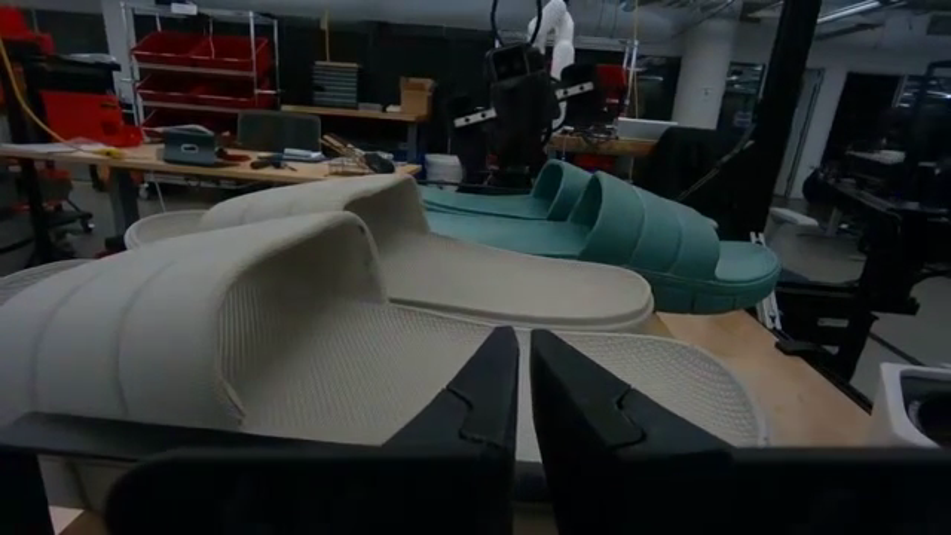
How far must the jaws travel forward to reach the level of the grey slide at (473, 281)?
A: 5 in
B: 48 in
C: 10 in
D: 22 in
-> A
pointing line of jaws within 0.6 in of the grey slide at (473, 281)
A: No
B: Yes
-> A
